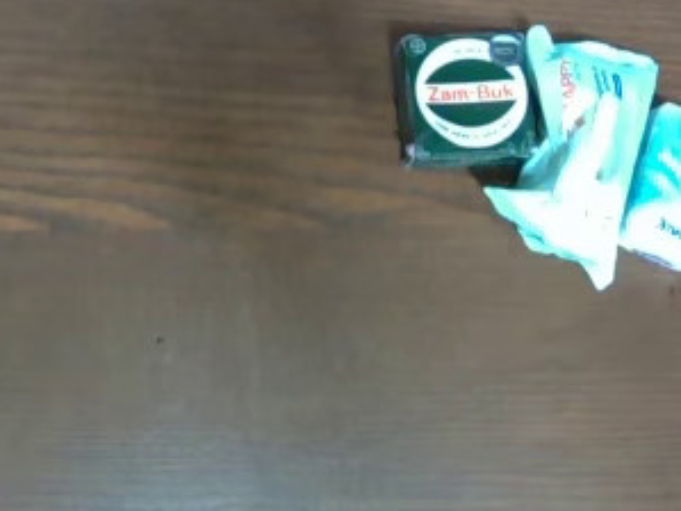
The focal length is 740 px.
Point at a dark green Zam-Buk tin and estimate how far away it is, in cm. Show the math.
Pixel: (470, 112)
Edge pixels: (465, 35), (470, 165)
Apparent size = √((470 − 465)² + (165 − 35)²) = 130 px
Actual size ≈ 6.5 cm
Depth = focal length × actual size ÷ apparent size = 740 × 6.5 ÷ 130 = 37.0 cm
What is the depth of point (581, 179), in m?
0.347
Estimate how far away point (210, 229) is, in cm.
36.5
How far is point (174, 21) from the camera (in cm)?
38.0
